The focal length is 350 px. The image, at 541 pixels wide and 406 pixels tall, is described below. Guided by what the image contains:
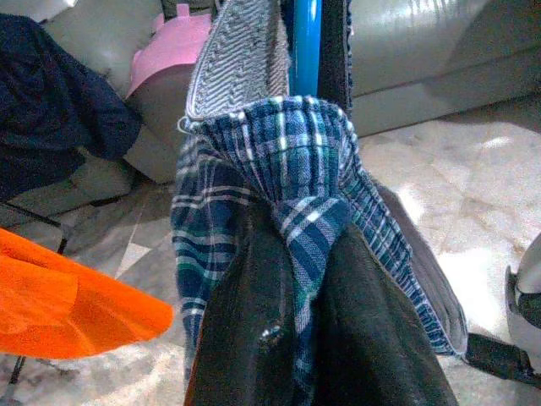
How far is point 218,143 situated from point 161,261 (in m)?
1.043

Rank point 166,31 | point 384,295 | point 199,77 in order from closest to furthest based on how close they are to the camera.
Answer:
point 384,295, point 199,77, point 166,31

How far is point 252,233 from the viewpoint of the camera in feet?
0.231

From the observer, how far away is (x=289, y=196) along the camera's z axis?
0.072 m

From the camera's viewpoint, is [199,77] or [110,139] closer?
[199,77]

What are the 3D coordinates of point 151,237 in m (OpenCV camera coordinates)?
(-0.392, 0.112, 1.108)

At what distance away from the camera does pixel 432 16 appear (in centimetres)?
79.9

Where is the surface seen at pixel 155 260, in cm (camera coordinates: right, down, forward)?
(-36.2, 17.7, 105.2)

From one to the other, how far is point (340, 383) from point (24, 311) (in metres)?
0.617

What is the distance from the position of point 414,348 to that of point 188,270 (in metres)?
0.090

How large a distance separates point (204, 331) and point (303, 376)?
0.071ft

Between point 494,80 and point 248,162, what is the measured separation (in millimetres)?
1132

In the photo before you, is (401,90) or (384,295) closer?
(384,295)

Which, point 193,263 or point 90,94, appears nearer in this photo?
point 193,263

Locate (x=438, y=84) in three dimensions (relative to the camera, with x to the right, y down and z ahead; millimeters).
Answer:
(457, -327, 934)

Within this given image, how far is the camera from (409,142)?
108.5 centimetres

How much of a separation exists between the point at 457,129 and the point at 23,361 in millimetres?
1455

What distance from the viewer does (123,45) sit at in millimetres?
911

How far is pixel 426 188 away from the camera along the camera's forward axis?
969 mm

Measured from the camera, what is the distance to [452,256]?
0.849 meters

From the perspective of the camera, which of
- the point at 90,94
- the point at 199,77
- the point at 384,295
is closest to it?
the point at 384,295

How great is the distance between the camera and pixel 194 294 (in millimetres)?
125

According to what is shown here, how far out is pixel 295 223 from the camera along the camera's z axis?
0.218ft
